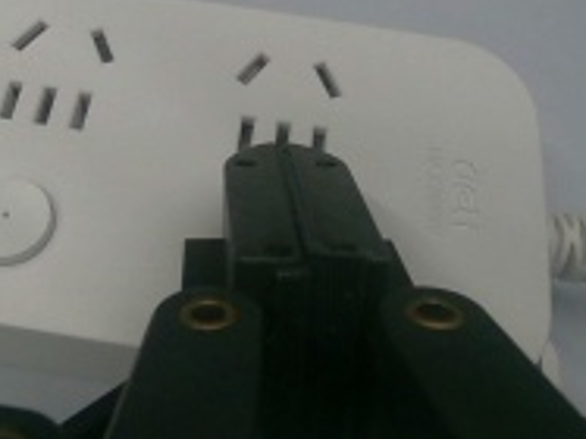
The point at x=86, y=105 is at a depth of 4.6 inches.
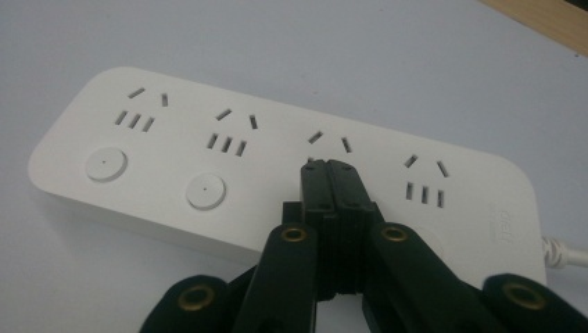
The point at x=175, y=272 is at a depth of 5.1 inches.
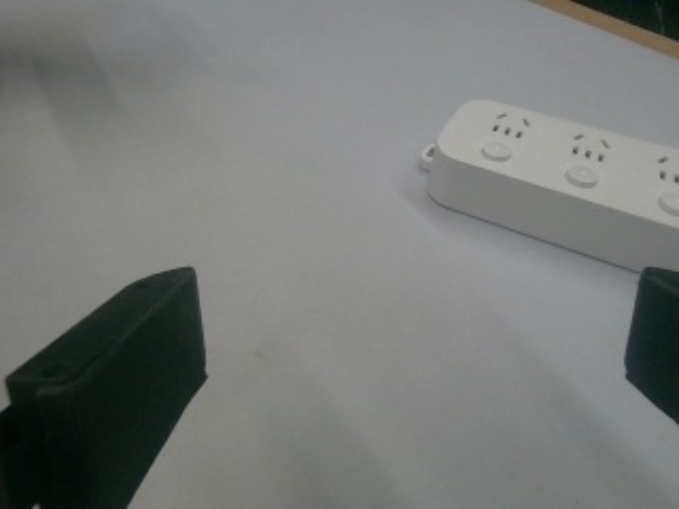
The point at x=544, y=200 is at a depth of 8.3 inches.
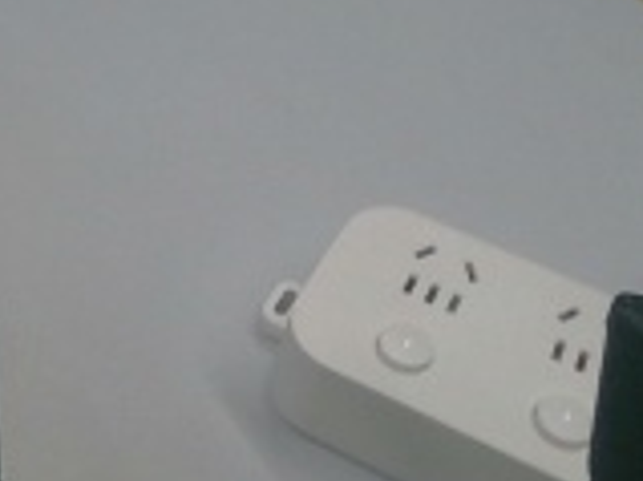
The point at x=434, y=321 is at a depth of 9.2 inches.
